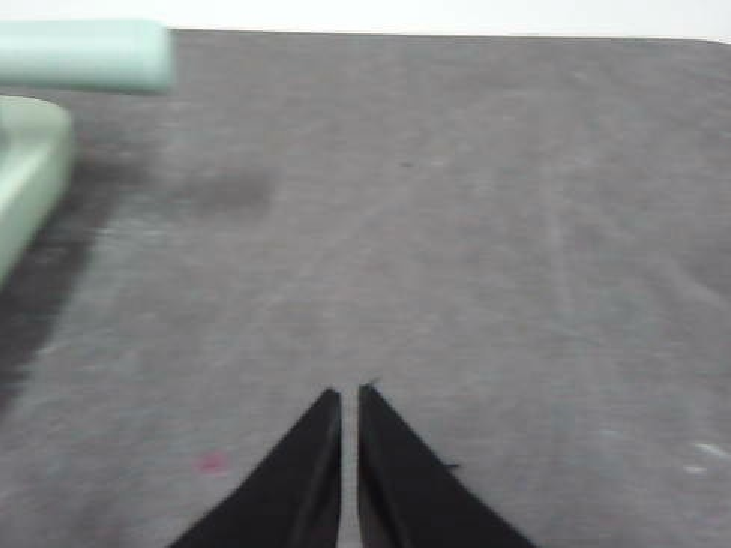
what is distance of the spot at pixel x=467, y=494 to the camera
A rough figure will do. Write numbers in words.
Three inches.
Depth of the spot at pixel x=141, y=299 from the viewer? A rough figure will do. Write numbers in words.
Thirteen inches.
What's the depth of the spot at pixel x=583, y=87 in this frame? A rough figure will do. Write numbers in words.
Twenty-three inches.
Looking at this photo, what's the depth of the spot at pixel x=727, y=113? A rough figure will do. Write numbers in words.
Twenty-two inches.
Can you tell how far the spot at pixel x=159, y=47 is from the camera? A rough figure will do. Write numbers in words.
Eleven inches.
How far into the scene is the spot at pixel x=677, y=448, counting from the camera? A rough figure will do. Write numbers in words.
Eleven inches.
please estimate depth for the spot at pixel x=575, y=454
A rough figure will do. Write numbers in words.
Eleven inches.
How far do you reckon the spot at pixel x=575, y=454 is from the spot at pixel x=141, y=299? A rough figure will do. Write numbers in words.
Eight inches.
